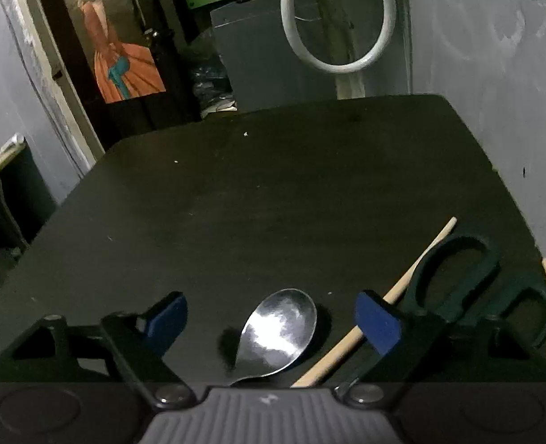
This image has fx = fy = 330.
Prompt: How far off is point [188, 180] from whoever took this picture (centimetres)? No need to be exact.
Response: 32

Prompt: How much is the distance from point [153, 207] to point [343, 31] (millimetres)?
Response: 493

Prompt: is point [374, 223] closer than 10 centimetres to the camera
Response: no

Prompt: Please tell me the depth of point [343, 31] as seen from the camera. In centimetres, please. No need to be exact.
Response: 55

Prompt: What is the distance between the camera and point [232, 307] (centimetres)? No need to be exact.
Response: 19

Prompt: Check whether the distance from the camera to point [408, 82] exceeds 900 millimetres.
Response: no

